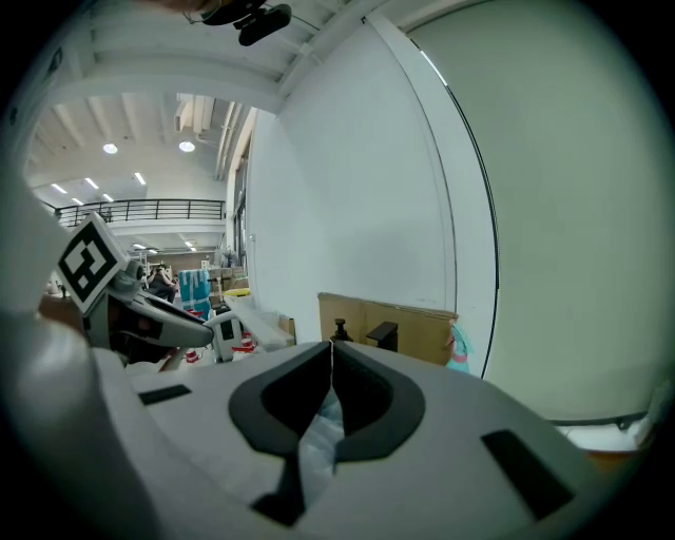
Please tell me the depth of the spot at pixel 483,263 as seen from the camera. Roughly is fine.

29 centimeters.

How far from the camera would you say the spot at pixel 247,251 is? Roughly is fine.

192 centimeters.

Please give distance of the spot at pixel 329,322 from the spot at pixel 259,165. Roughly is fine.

186 centimeters.

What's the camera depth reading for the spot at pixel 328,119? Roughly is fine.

66 centimeters.

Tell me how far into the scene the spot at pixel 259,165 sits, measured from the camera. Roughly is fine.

155 centimeters.

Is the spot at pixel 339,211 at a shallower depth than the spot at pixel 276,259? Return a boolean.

True

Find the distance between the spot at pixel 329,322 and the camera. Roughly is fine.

71 centimeters.

